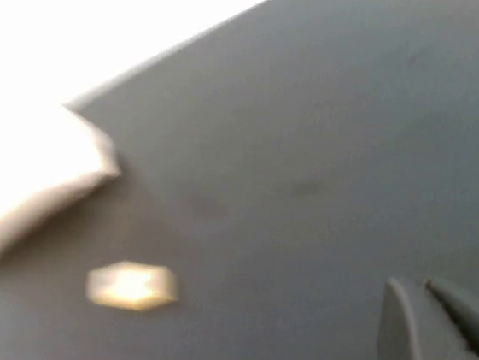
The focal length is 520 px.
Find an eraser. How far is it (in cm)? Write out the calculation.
Position in the image: (131, 286)
Edges: (128, 310), (135, 262)
Size in the image = √((135 - 128)² + (310 - 262)²) = 49 px
Physical size ≈ 3.6 cm
Depth = focal length × physical size / size in the image = 520 × 3.6 / 49 = 38.2 cm
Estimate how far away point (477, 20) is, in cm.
40.0
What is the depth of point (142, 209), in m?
0.416
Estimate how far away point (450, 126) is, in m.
0.344
